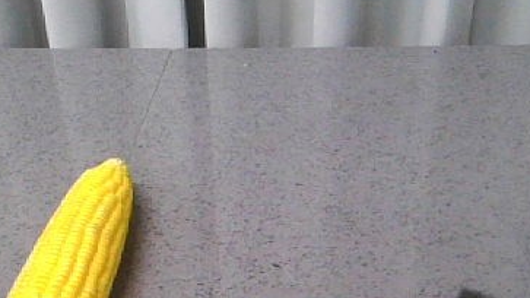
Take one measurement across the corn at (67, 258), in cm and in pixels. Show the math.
True size ≈ 4.8 cm
Edges: (37, 243), (113, 281)
Size in pixels = √((113 − 37)² + (281 − 243)²) = 85 px
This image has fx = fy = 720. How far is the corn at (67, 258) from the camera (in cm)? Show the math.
Depth = focal length × true size ÷ size in pixels = 720 × 4.8 ÷ 85 = 40.7 cm
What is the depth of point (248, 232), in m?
0.485
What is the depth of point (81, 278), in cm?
38.8
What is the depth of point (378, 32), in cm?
76.6
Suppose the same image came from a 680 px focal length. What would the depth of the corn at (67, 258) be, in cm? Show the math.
Depth = focal length × true size ÷ size in pixels = 680 × 4.8 ÷ 85 = 38.4 cm
